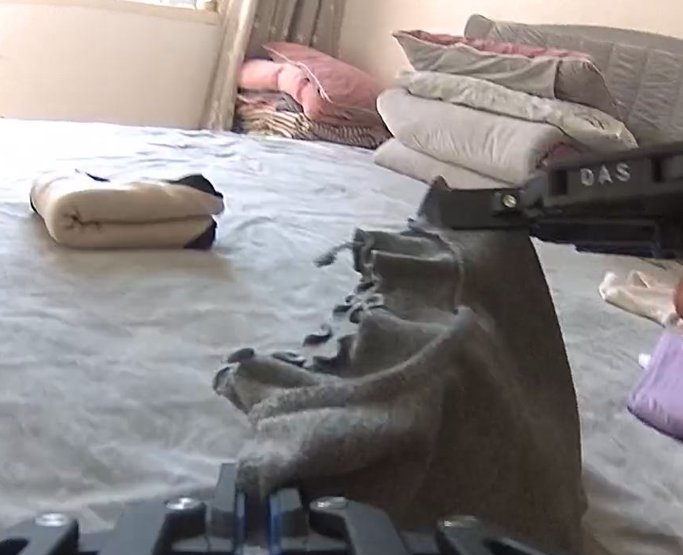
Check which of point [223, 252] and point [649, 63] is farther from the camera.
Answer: point [649, 63]
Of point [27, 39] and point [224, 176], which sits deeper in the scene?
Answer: point [27, 39]
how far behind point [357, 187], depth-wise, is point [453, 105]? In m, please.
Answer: 0.31 meters
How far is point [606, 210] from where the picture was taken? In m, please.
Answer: 0.22 meters
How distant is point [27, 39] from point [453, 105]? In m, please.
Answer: 1.77 meters
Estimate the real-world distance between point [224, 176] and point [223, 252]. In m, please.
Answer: 0.49 meters
